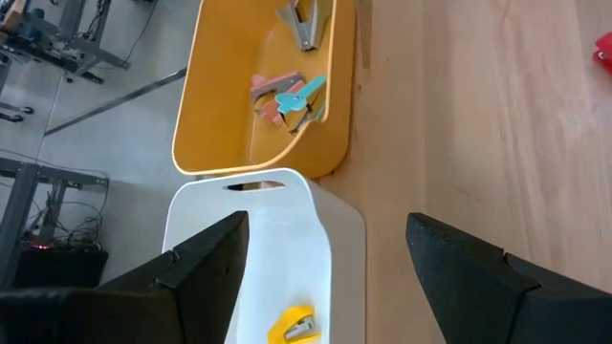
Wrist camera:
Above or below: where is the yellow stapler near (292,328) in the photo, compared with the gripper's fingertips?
below
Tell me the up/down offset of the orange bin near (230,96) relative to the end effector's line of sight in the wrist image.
0.023 meters up
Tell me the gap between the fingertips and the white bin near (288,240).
0.164 meters
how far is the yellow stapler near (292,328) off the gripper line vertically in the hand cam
0.128 meters down
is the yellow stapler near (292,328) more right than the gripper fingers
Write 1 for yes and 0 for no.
0
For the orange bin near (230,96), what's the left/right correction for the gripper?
0.089 meters to the left
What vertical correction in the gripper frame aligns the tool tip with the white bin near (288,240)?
0.089 meters down
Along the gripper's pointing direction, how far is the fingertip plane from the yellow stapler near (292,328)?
0.078 meters
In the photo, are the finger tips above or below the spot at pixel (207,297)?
above
